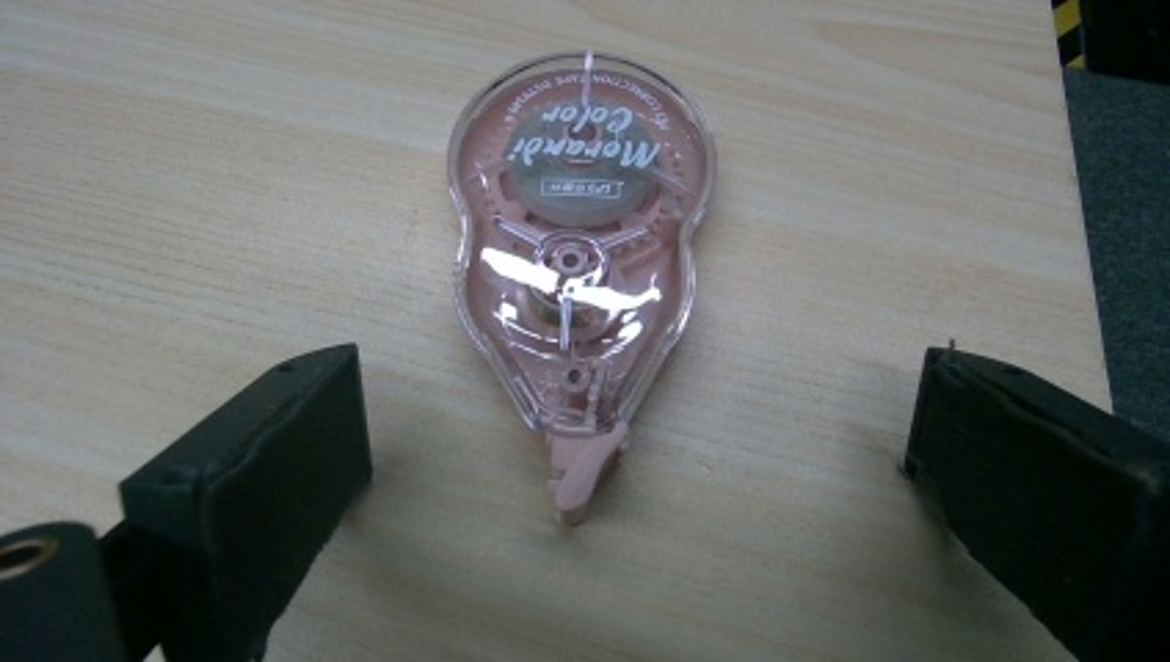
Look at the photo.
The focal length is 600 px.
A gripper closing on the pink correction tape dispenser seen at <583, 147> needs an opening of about 4.2 cm.
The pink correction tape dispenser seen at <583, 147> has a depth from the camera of 11.5 cm.
